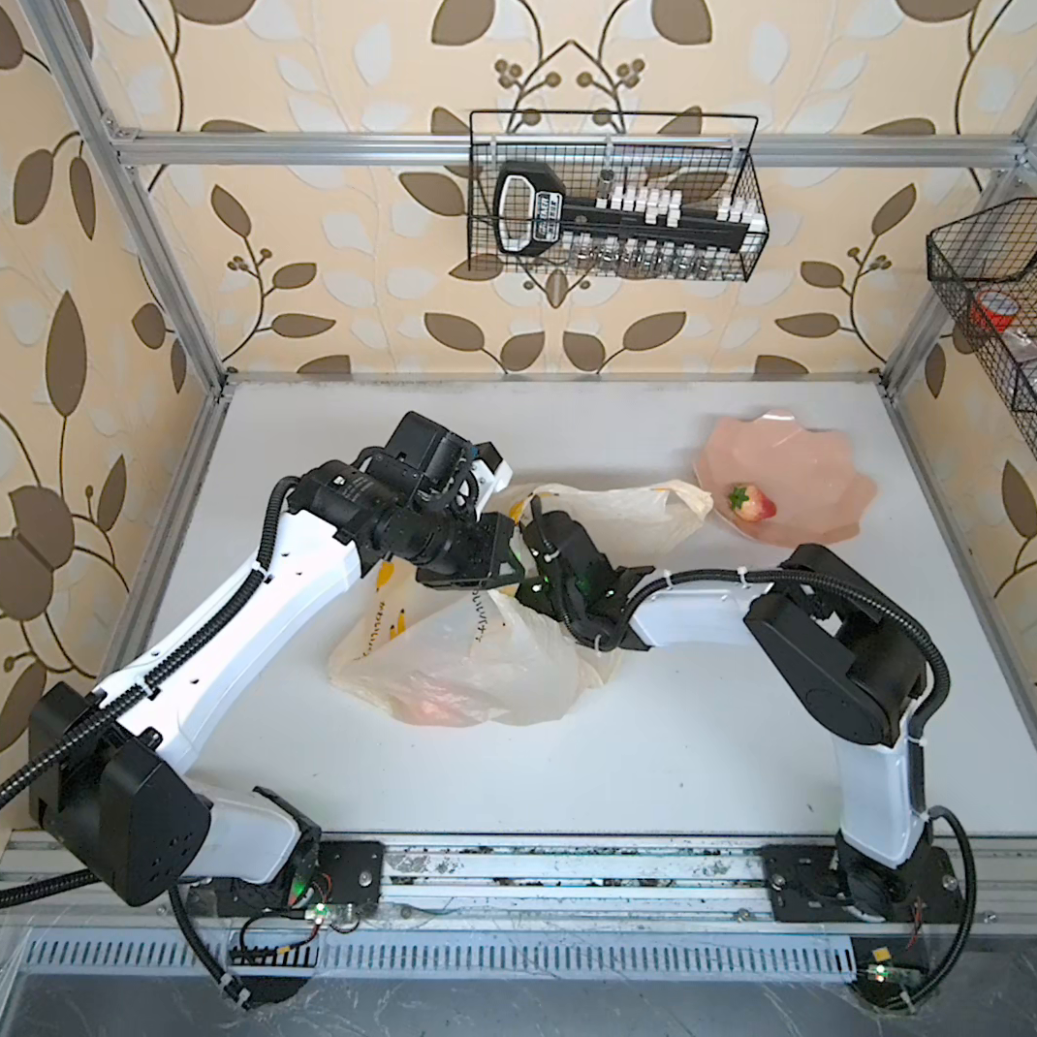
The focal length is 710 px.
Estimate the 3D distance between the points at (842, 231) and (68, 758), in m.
1.096
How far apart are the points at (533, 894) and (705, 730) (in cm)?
26.4
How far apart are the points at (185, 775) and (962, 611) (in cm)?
96.7
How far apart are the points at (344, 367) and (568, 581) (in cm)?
68.9
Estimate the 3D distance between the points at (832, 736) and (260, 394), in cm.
100.7
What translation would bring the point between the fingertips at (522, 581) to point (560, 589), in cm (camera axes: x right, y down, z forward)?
4.0, 0.8, 0.1
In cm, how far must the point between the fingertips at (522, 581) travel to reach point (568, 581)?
4.8
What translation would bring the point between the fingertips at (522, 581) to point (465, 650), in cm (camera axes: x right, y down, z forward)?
-6.0, 7.2, 0.1
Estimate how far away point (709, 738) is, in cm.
85.1
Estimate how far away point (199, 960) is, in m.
0.709
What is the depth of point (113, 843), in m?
0.407
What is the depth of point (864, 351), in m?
1.224
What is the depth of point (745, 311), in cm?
115.6
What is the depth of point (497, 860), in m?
0.769
